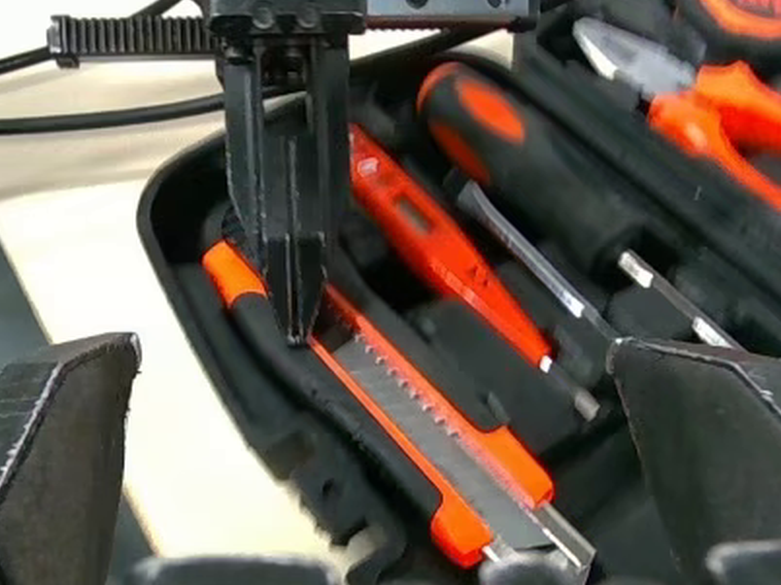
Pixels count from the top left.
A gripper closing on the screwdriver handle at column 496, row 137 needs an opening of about 3.1 cm.
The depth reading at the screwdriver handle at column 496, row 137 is 24.2 cm.
